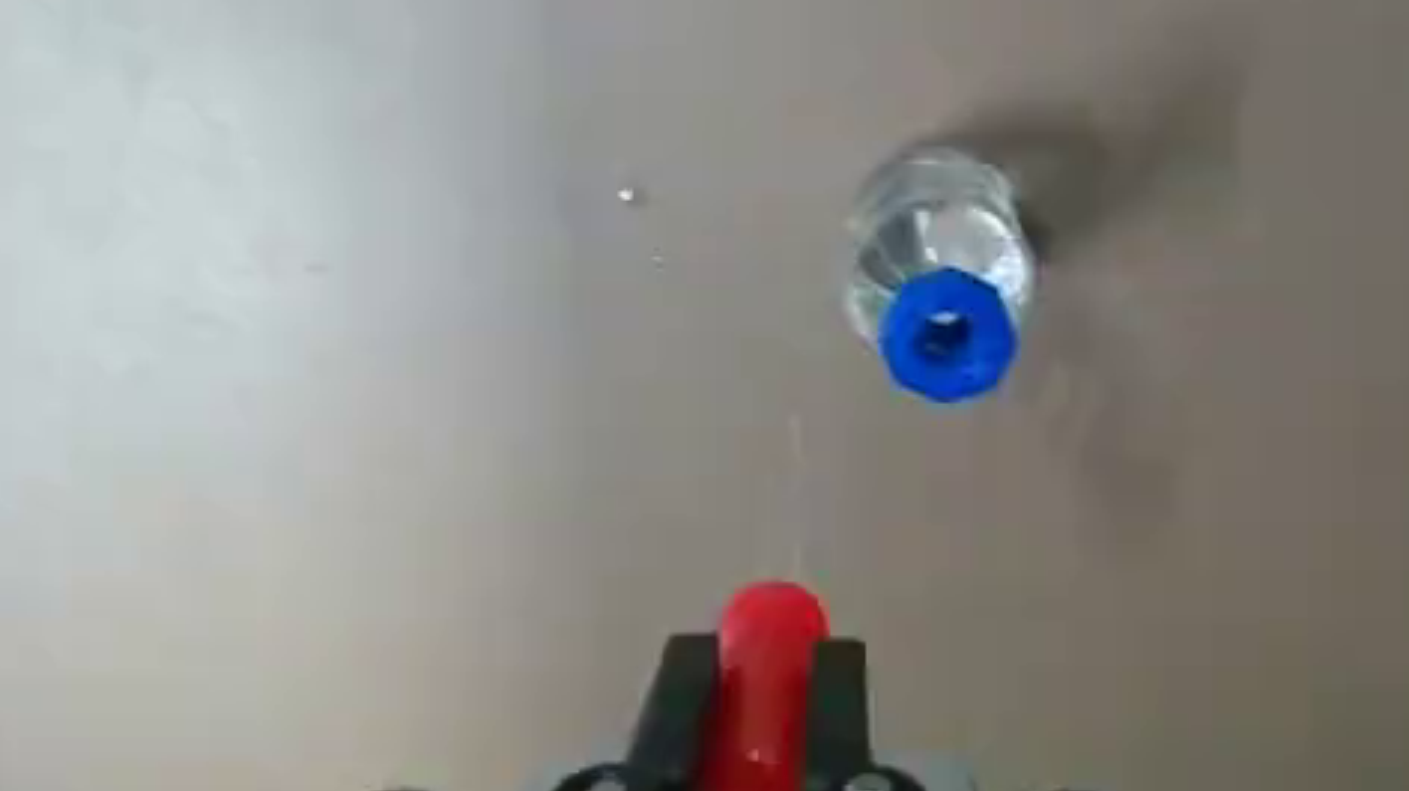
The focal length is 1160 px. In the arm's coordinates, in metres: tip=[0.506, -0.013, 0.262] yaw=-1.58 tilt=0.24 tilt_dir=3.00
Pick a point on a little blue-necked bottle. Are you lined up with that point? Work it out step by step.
Little blue-necked bottle: pixel (941, 264)
Spot straight below the gripper: (770, 693)
Gap right in the picture ≈ 0.033 m
Gap up in the picture ≈ -0.003 m
Picture right, in the arm's axes = (cos(yaw), sin(yaw)) = (cos(-1.58), sin(-1.58)) = (-0.009, -1.000)
Picture up, in the arm's axes = (-sin(yaw), cos(yaw)) = (1.000, -0.009)
Move = gap right * picture right + gap up * picture up = 0.033 * (-0.009, -1.000) + (-0.003) * (1.000, -0.009) = (-0.003, -0.033) m
Target = tip + move = (0.506, -0.013) + (-0.003, -0.033) = (0.503, -0.046) m
Length of the move = sqrt((-0.003)^2 + (-0.033)^2) = 0.033 m
Lined up (within 0.02 m)? 0.033 >= 0.02, so no
